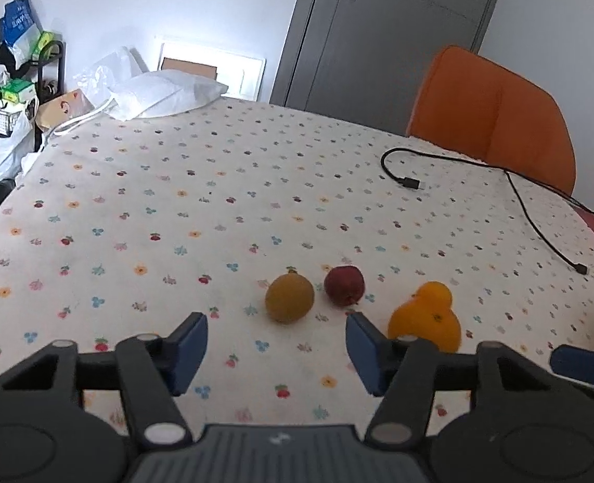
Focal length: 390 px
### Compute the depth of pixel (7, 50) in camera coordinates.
Seen from the camera, pixel (7, 50) lies at a depth of 114.0 centimetres.

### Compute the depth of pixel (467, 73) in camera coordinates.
Seen from the camera, pixel (467, 73) lies at a depth of 68.9 centimetres.

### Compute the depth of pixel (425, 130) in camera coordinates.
Seen from the camera, pixel (425, 130) lies at a depth of 66.9 centimetres.

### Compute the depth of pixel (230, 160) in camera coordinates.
Seen from the camera, pixel (230, 160) lies at a depth of 33.6 centimetres.

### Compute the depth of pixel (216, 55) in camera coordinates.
Seen from the camera, pixel (216, 55) lies at a depth of 149.8 centimetres.

